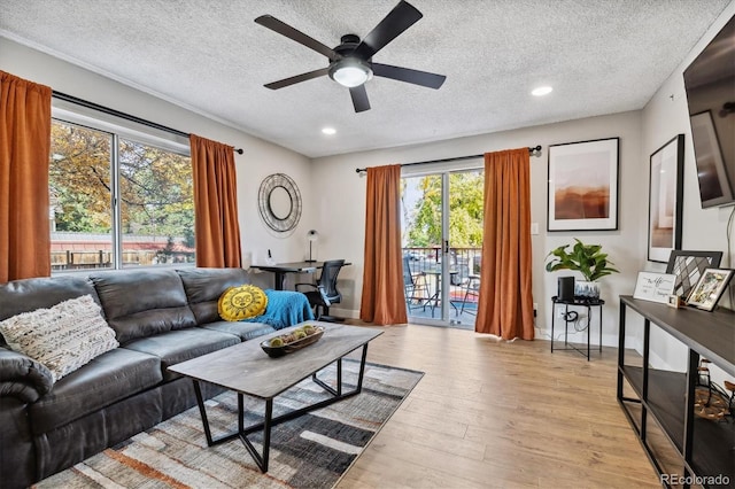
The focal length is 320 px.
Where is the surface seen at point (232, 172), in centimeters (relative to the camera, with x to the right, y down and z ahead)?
(-155, -83, 367)

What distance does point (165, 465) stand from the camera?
1617 millimetres

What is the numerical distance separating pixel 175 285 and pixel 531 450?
9.46ft

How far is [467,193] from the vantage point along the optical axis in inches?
170

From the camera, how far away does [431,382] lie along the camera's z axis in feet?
8.52

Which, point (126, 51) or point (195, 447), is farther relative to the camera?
point (126, 51)

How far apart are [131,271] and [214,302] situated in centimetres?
71

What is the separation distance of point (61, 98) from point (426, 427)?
3477 mm

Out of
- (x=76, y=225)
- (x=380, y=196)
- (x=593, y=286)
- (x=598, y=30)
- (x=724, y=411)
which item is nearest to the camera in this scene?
(x=724, y=411)

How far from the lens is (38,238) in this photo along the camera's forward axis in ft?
7.29

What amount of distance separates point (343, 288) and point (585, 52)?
3892 millimetres

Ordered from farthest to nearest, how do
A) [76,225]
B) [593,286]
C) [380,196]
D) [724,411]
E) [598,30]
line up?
[380,196]
[593,286]
[76,225]
[598,30]
[724,411]

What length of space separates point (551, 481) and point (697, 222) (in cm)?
196

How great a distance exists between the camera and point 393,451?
175 cm

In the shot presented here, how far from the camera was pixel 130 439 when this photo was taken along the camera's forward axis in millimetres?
1833

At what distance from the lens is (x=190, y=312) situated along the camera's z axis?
278 cm

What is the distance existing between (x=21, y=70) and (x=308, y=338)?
8.84 feet

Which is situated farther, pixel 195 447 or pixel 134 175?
pixel 134 175

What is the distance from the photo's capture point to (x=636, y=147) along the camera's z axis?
3338 mm

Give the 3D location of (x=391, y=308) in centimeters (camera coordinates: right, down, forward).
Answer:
(33, 89, 446)

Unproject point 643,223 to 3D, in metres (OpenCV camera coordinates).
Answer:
(2.77, -0.21, 3.20)

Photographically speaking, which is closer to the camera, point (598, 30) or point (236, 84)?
point (598, 30)

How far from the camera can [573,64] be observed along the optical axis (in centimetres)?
244
